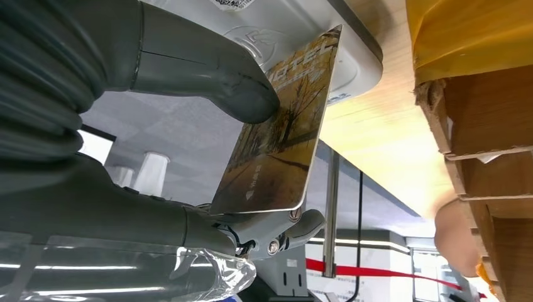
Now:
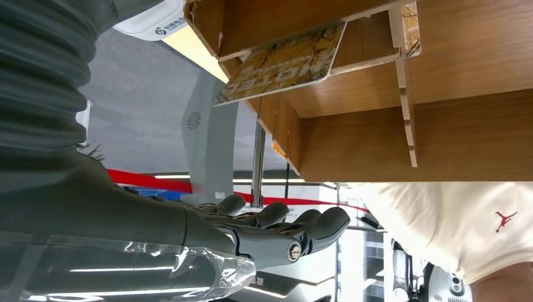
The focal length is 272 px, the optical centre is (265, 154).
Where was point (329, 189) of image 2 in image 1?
[402, 254]
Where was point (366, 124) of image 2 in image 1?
out of view
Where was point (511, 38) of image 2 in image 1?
out of view
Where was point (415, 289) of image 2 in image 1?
out of view
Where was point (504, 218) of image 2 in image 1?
out of view
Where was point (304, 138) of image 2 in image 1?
[505, 249]
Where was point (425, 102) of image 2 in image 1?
out of view
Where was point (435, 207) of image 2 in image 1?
out of view
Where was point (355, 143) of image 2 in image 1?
out of view
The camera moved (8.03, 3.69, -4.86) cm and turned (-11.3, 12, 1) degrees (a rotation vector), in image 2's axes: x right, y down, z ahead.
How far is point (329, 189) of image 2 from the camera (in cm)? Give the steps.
In image 1: (402, 254)
Lens distortion: small
Without the rotation = (402, 254) rotated by (11.3, -12, -1) degrees = (333, 190)
Parallax in x = 333 − 329 = 4 px, too small to triangulate
Depth by eye ≈ 559.5 cm
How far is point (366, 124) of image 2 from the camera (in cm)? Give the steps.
In image 1: out of view, so can't triangulate
Depth by eye ≈ 23.5 cm
